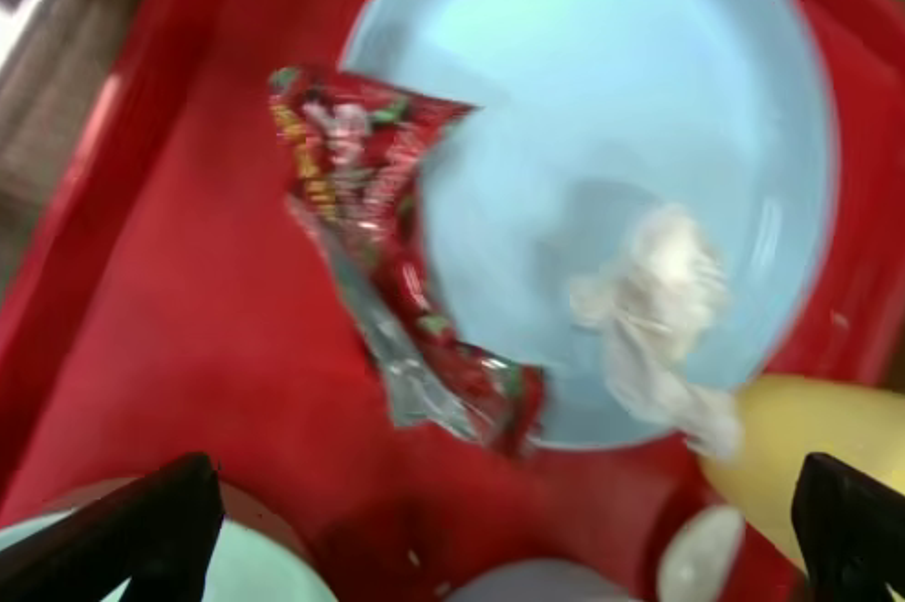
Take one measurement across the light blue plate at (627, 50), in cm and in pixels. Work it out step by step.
True size ≈ 15.6 cm
Edge pixels: (429, 234), (822, 71)
Size in pixels = √((822 − 429)² + (234 − 71)²) = 425 px
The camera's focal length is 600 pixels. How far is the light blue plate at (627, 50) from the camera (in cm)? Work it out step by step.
Distance from the camera = focal length × true size / size in pixels = 600 × 15.6 / 425 = 22.0 cm
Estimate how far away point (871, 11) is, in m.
0.240
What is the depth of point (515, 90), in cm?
20.1
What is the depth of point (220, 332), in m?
0.180
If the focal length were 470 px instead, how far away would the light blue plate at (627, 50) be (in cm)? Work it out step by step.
Distance from the camera = focal length × true size / size in pixels = 470 × 15.6 / 425 = 17.3 cm
